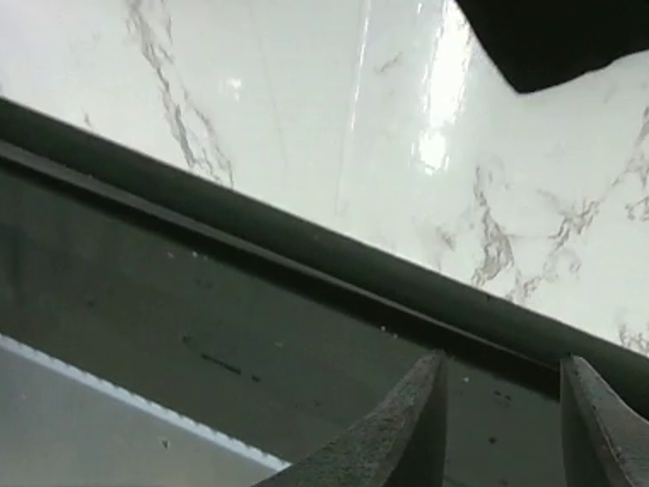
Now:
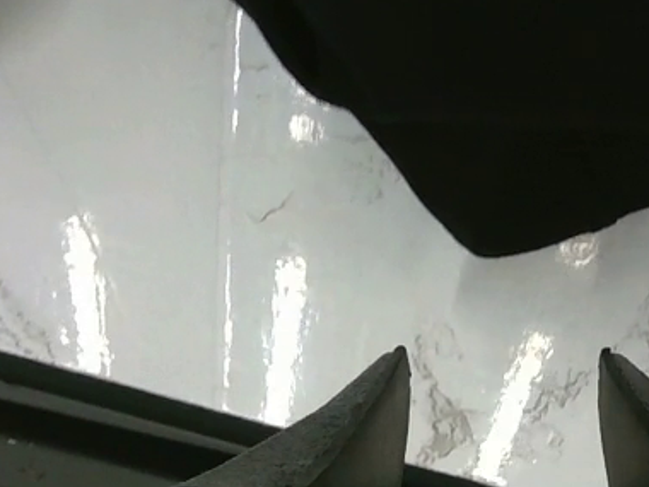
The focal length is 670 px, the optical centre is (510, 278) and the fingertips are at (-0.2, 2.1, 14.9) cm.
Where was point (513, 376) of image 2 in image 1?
[543, 204]
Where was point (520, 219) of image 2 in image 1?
[545, 56]
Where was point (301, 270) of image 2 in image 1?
[403, 112]
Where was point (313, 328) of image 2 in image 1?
[407, 159]
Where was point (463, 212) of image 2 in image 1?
[509, 49]
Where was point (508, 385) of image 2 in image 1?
[539, 212]
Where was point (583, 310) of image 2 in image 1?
[594, 144]
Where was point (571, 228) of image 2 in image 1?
[579, 64]
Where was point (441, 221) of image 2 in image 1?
[494, 60]
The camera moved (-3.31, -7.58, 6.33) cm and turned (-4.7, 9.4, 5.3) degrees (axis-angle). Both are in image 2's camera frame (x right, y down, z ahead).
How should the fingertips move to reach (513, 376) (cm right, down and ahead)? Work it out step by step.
Same point in image 1: (543, 204)
Lens distortion: small
Corrected for the turn = (543, 204) rotated by (4.7, -9.4, -5.3) degrees = (423, 149)
Disparity in y = 149 - 376 = -227 px
Pixels from centre = 149 - 278 = -129 px
Depth = (focal length * move down - pixels from centre * move ahead) / disparity = (670 * (-7.58) - (-129) * 6.33) / (-227) = (-5078.6 - (-816.57)) / (-227) = -4262.03 / (-227) = 18.8 cm
Right of the camera = (x - centre x) * depth / focal length = (513 - 510) * 18.8 / 670 = 0.1 cm
Down from the camera = (y - centre y) * depth / focal length = (376 - 278) * 18.8 / 670 = 2.7 cm
From the fingertips = (right, down, depth) - fingertips = (0.1, 2.7, 18.8) - (-0.2, 2.1, 14.9) = (0.3, 0.6, 3.9) cm
Between the fingers? no
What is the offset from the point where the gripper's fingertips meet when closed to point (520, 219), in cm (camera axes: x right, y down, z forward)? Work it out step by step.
Same point in image 1: (545, 56)
Lens distortion: small
Corrected for the turn = (545, 56) rotated by (4.7, -9.4, -5.3) degrees = (410, -6)
Disparity in y = -6 - 219 = -225 px
Pixels from centre = -6 - 278 = -284 px
Depth = (focal length * move down - pixels from centre * move ahead) / disparity = (670 * (-7.58) - (-284) * 6.33) / (-225) = (-5078.6 - (-1797.72)) / (-225) = -3280.88 / (-225) = 14.6 cm
Right of the camera = (x - centre x) * depth / focal length = (520 - 510) * 14.6 / 670 = 0.2 cm
Down from the camera = (y - centre y) * depth / focal length = (219 - 278) * 14.6 / 670 = -1.3 cm
From the fingertips = (right, down, depth) - fingertips = (0.2, -1.3, 14.6) - (-0.2, 2.1, 14.9) = (0.4, -3.4, -0.3) cm
Between the fingers? no
